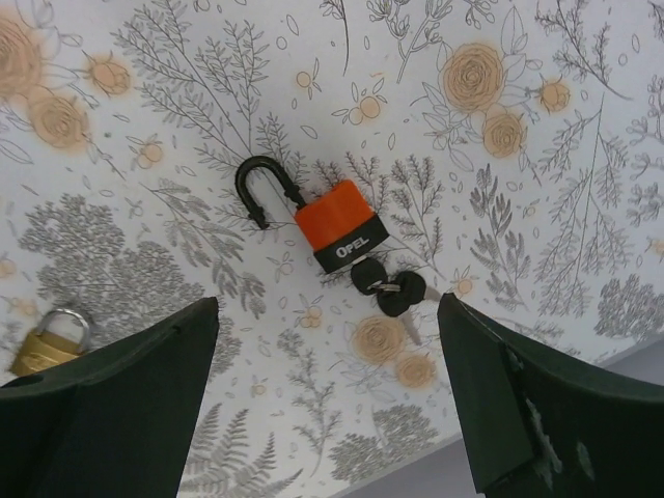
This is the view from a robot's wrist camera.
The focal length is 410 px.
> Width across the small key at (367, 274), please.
2.2 cm
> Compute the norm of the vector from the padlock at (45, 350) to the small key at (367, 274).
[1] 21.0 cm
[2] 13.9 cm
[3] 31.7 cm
1
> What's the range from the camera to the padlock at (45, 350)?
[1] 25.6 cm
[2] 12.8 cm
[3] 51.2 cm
1
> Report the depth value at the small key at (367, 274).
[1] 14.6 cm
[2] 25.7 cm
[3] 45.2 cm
2
